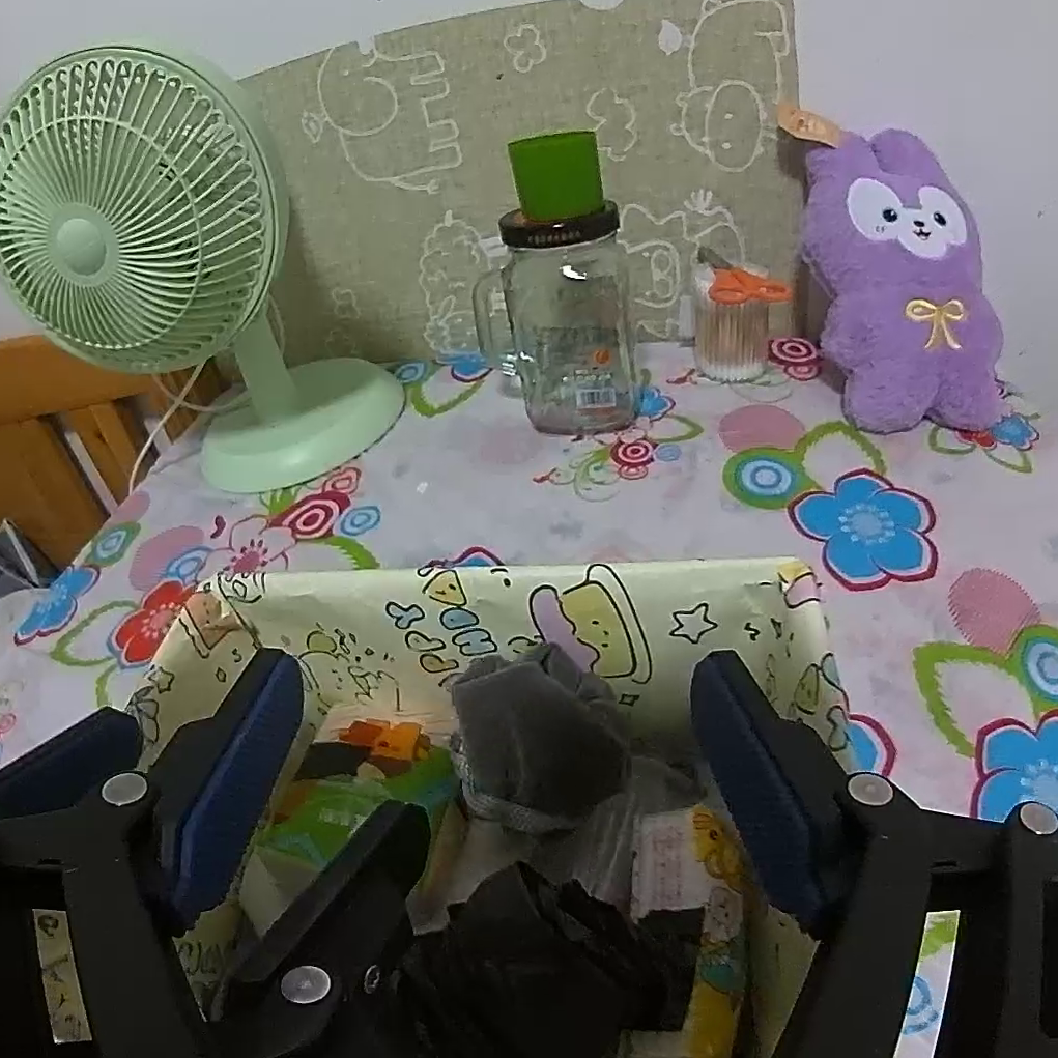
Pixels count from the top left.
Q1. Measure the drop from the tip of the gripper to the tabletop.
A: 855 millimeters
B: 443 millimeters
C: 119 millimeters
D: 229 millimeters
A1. C

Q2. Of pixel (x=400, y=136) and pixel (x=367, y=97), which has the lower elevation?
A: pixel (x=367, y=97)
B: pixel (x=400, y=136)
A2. B

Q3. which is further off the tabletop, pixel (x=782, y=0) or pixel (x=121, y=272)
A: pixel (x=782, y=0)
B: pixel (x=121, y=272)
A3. A

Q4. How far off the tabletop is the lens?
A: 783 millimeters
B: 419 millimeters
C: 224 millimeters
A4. C

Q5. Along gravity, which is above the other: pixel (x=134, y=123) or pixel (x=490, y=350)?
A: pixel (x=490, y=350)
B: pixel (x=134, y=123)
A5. B

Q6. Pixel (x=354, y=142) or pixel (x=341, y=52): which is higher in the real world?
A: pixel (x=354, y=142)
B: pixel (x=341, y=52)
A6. B

